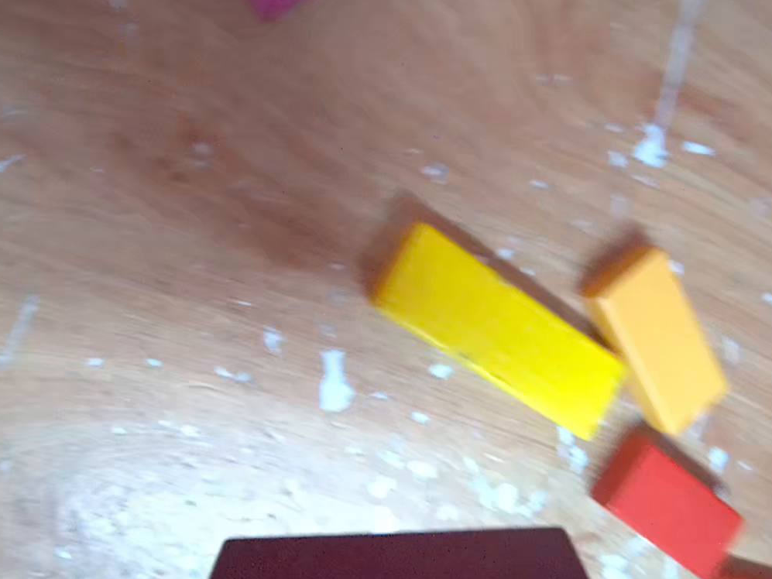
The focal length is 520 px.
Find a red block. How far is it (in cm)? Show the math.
Position in the image: (647, 488)
Edge pixels: (646, 537), (693, 476)
Span in the image = sqrt((693 - 646)**2 + (537 - 476)**2) = 77 px
Actual span ~ 2.8 cm
Distance = focal length * actual span / span in the image = 520 * 2.8 / 77 = 18.9 cm
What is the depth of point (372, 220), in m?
0.170
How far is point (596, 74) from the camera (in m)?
0.181
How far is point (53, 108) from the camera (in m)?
0.144
